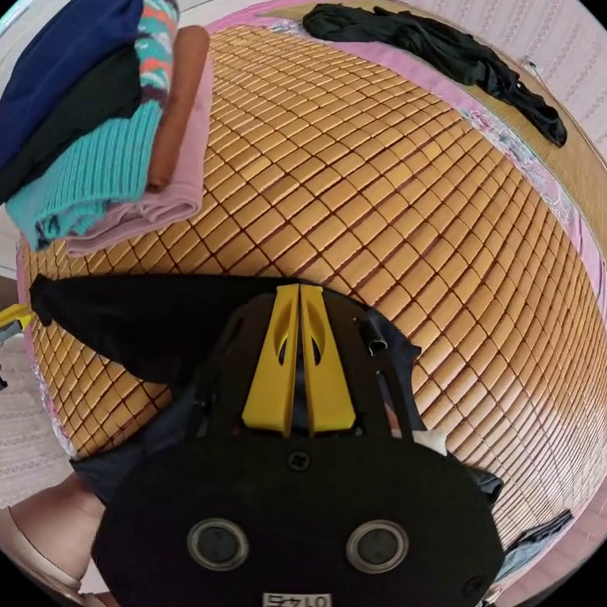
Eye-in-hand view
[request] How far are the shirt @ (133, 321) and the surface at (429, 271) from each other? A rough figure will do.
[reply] It's about 0.31 m.
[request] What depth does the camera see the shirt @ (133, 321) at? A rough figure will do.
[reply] The shirt @ (133, 321) sits about 0.20 m away.
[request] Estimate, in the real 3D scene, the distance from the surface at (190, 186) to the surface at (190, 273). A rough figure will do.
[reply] I'd say 0.09 m.
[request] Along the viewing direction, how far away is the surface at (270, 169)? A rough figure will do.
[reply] The surface at (270, 169) sits about 0.22 m away.
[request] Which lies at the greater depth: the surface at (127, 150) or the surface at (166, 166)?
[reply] It would be the surface at (166, 166).
